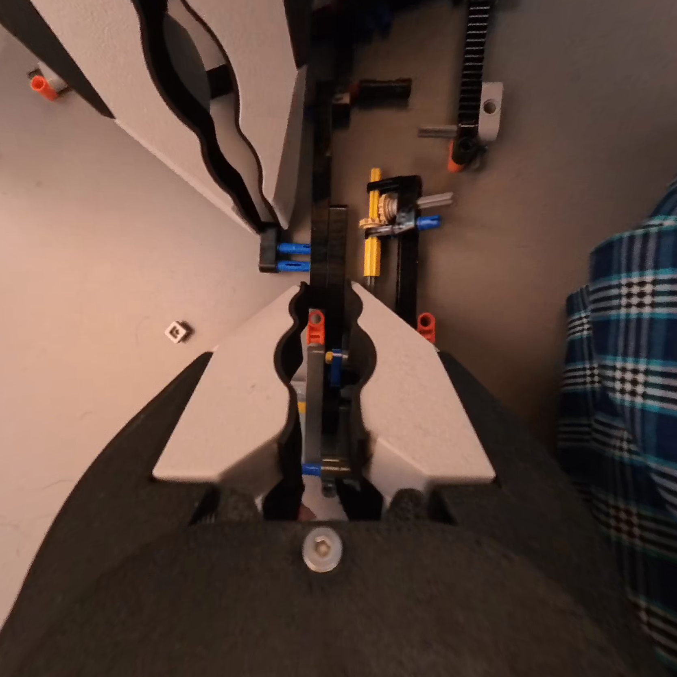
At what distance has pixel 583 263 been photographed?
0.145 metres

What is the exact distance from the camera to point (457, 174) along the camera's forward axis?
14.6 centimetres

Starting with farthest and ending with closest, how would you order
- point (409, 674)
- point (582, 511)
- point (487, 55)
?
point (487, 55) > point (582, 511) > point (409, 674)

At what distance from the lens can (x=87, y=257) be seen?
159mm

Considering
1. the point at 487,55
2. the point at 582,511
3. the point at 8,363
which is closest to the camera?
the point at 582,511

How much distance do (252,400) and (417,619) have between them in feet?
0.165

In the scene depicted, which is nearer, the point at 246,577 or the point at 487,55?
the point at 246,577

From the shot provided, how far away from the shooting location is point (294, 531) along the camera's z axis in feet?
0.173

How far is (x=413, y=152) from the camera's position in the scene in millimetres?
146

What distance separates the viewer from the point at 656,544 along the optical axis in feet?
0.306

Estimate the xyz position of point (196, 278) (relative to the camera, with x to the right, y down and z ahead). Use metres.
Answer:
(-0.070, -0.030, 0.156)

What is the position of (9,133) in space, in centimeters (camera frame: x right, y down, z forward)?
(-17.1, -10.7, 15.7)

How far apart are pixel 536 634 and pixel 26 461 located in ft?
0.739

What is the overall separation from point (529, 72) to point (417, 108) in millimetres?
50

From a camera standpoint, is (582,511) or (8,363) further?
(8,363)

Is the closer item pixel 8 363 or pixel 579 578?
pixel 579 578

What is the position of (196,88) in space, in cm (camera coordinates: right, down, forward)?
(-5.5, -9.6, 11.8)

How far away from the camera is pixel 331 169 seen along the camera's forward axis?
0.472 ft

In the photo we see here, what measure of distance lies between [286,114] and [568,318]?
0.450 ft

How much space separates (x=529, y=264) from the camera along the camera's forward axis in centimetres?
14.7

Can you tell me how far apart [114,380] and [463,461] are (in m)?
0.167

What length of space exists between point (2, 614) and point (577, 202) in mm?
347

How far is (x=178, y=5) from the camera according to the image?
14.7 cm
